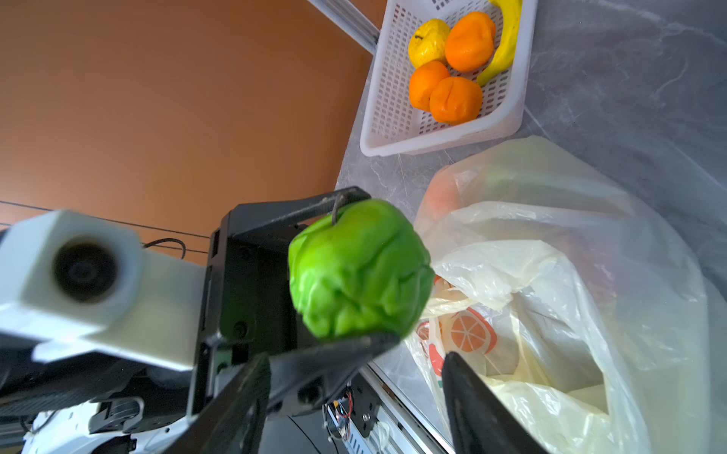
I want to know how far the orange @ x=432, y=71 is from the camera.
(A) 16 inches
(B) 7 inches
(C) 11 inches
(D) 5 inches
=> A
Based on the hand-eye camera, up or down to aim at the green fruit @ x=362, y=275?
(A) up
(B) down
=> A
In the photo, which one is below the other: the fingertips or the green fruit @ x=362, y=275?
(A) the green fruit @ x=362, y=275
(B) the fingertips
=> B
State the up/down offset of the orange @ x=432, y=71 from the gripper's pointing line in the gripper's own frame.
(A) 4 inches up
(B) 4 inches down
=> A
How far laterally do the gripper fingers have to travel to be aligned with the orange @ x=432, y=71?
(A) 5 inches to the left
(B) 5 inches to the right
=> B
